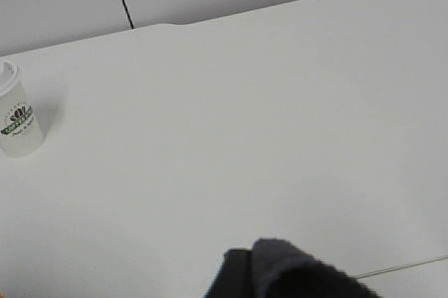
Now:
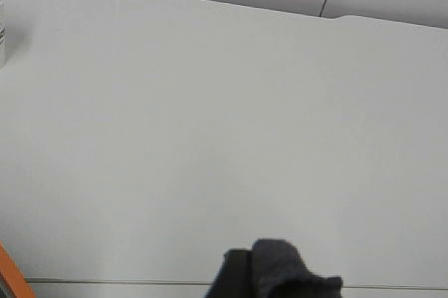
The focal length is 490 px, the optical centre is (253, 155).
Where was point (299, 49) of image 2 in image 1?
[323, 29]
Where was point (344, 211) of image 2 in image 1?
[415, 176]
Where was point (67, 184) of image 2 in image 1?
[118, 233]
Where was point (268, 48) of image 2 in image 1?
[290, 39]
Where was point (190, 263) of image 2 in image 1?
hidden
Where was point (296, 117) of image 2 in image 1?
[335, 97]
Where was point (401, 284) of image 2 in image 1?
out of view
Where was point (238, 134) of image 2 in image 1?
[277, 133]
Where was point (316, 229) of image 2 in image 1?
[386, 205]
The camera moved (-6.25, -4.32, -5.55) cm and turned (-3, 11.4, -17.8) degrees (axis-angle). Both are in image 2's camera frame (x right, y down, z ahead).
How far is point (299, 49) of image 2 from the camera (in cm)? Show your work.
In image 1: (323, 29)
Lens distortion: small
Without the rotation = (323, 29) rotated by (3, -11.4, 17.8) degrees = (266, 16)
Disparity in x = 266 - 299 = -33 px
Pixels from centre = 266 - 253 = 13 px
Depth = (focal length * move right - pixels from centre * move ahead) / disparity = (490 * (-6.25) - 13 * (-5.55)) / (-33) = (-3062.5 - (-72.15)) / (-33) = -2990.35 / (-33) = 90.6 cm
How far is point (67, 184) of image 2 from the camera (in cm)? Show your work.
In image 1: (118, 233)
Lens distortion: small
Without the rotation = (118, 233) rotated by (3, -11.4, 17.8) degrees = (-7, 148)
Disparity in x = -7 - 67 = -74 px
Pixels from centre = -7 - 253 = -260 px
Depth = (focal length * move right - pixels from centre * move ahead) / disparity = (490 * (-6.25) - (-260) * (-5.55)) / (-74) = (-3062.5 - 1443) / (-74) = -4505.5 / (-74) = 60.9 cm
